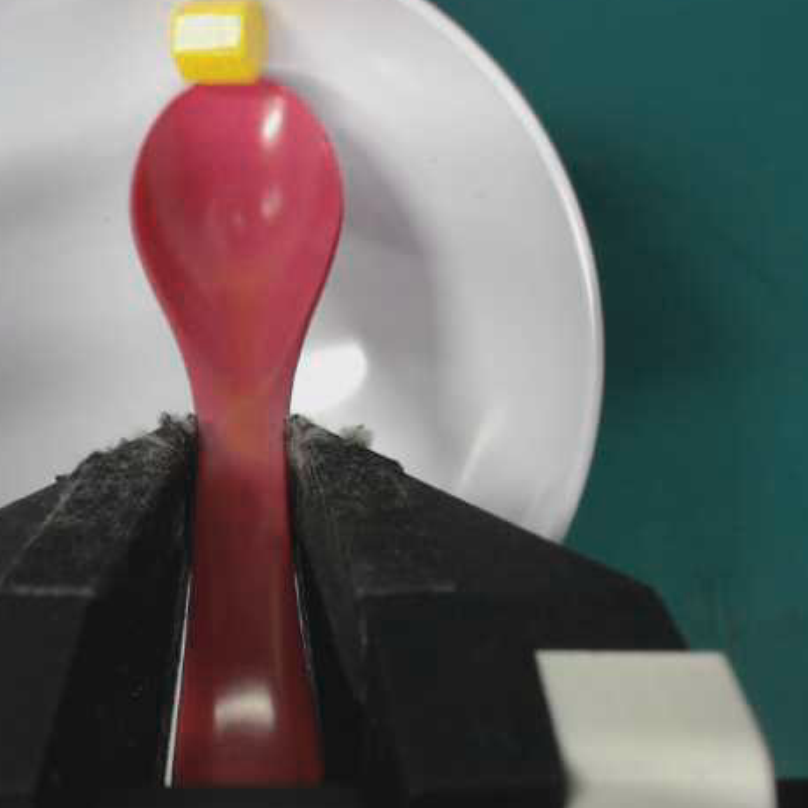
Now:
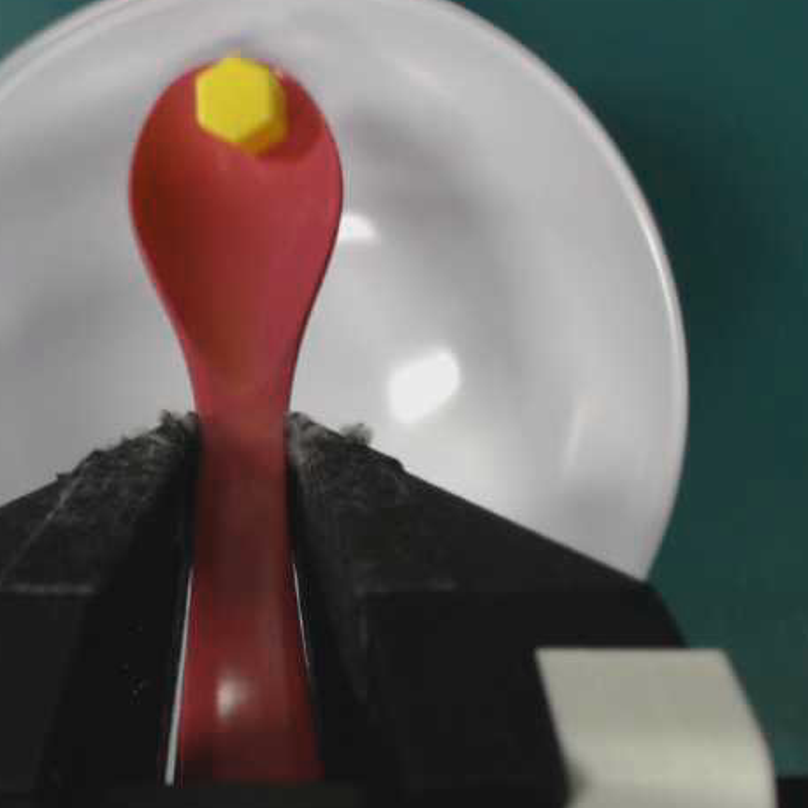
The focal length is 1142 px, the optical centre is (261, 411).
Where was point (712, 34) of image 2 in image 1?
[665, 79]
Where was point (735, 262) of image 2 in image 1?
[658, 304]
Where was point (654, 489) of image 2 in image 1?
[553, 503]
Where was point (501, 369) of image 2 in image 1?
[417, 374]
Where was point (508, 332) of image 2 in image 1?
[429, 338]
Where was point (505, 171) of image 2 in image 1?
[448, 173]
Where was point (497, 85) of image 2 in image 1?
[453, 85]
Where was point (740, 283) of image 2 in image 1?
[660, 325]
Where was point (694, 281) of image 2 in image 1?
[617, 317]
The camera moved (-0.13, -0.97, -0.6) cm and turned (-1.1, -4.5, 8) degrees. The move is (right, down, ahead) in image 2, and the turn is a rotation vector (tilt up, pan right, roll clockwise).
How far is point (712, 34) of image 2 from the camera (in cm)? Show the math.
Same point in image 1: (665, 79)
Lens distortion: small
Without the rotation = (665, 79) rotated by (1.1, 4.5, -8) degrees = (717, -17)
Disparity in y = -17 − 34 = -51 px
Pixels from centre = -17 − 411 = -428 px
Depth = (focal length × move down − pixels from centre × move ahead) ÷ disparity = (1142 × (-0.97) − (-428) × (-0.6)) ÷ (-51) = (-1107.74 − 256.8) ÷ (-51) = -1364.54 ÷ (-51) = 26.8 cm
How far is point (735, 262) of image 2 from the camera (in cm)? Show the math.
Same point in image 1: (658, 304)
Lens distortion: small
Without the rotation = (658, 304) rotated by (1.1, 4.5, -8) degrees = (741, 216)
Disparity in y = 216 − 262 = -46 px
Pixels from centre = 216 − 411 = -195 px
Depth = (focal length × move down − pixels from centre × move ahead) ÷ disparity = (1142 × (-0.97) − (-195) × (-0.6)) ÷ (-46) = (-1107.74 − 117) ÷ (-46) = -1224.74 ÷ (-46) = 26.6 cm
